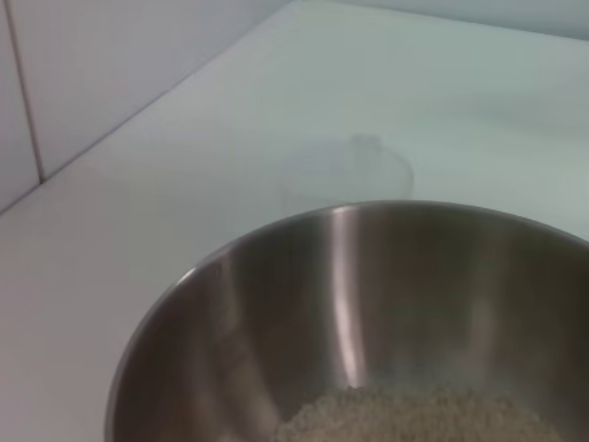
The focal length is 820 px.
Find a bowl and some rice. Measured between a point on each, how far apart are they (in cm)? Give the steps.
Bowl: pixel (381, 292), depth ≈ 38.8 cm
Rice: pixel (366, 430), depth ≈ 36.7 cm
Gap across the image ≈ 5.8 cm
Depth gap = 38.8 - 36.7 = 2.1 cm
Straight-line distance = sqrt(gap across the image^2 + depth gap^2) = sqrt(5.8^2 + 2.1^2) = 6.2 cm
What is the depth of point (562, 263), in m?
0.37
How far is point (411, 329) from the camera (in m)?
0.39
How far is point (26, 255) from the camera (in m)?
0.47
